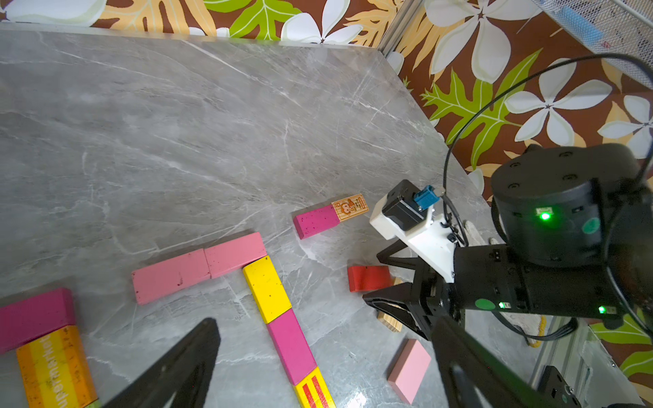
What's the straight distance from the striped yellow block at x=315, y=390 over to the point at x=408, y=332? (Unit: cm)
15.2
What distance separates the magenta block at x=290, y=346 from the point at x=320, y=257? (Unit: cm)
10.4
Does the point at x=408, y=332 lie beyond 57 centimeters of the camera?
No.
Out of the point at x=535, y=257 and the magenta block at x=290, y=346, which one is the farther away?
magenta block at x=290, y=346
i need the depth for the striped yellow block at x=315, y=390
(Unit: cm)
22.8
